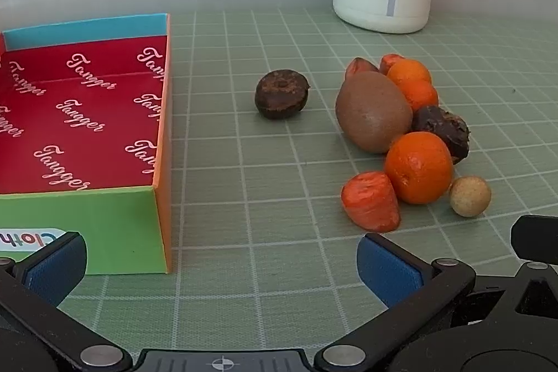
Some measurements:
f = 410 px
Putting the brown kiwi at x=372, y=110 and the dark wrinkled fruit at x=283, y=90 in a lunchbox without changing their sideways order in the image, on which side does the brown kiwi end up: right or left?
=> Right.
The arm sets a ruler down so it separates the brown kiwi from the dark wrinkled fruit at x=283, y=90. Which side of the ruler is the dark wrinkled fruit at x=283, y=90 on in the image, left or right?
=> Left.
